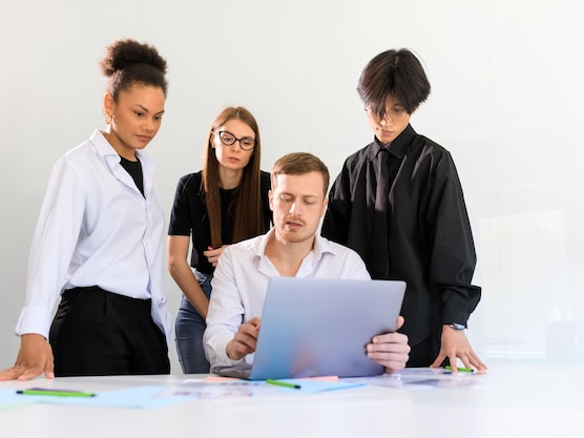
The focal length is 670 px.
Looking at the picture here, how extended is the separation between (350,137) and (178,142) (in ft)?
3.17

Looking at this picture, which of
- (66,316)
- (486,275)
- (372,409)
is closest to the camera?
(372,409)

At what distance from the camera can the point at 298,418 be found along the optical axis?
0.80 metres

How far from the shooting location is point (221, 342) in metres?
1.68

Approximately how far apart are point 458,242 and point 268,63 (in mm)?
2225

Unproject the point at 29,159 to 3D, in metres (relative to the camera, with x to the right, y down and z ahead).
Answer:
(-1.52, -0.35, 3.85)

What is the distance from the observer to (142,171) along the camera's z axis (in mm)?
2124

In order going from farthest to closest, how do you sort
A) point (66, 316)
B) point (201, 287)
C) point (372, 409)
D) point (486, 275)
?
point (486, 275), point (201, 287), point (66, 316), point (372, 409)

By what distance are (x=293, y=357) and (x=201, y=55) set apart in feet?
9.44

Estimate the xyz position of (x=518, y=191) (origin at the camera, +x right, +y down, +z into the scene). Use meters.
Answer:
(1.21, -0.15, 3.60)

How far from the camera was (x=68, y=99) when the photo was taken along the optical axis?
390cm

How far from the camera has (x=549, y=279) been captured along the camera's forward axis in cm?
352

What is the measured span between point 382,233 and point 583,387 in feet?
2.88

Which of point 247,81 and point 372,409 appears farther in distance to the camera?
point 247,81

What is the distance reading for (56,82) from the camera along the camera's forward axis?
3926 mm

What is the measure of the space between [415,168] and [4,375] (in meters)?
1.30

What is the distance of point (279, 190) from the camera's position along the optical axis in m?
1.98

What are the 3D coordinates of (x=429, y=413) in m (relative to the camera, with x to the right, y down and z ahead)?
(0.18, 0.25, 0.86)

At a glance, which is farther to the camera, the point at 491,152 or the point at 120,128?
the point at 491,152

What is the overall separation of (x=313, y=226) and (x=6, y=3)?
9.91ft

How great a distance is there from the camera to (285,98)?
12.4ft

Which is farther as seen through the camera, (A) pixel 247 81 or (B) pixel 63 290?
(A) pixel 247 81

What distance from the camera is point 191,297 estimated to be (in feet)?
7.71
